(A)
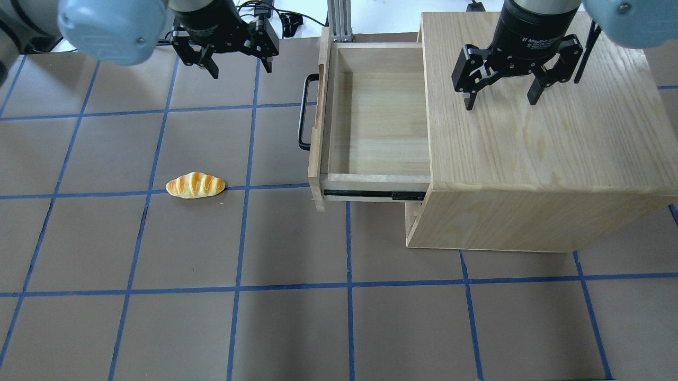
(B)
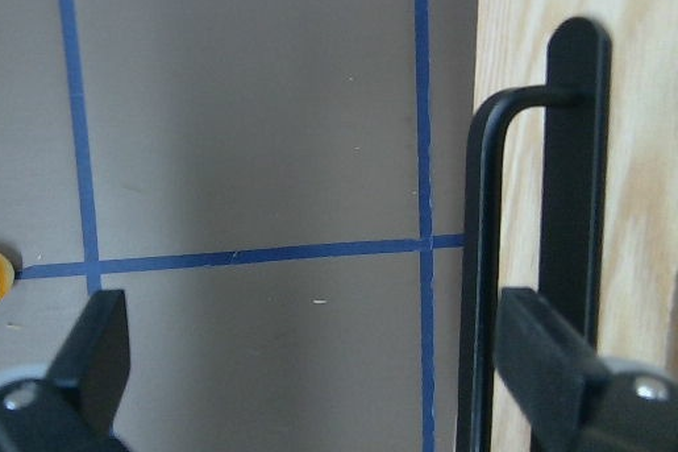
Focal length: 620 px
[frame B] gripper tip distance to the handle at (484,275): 6.7 cm
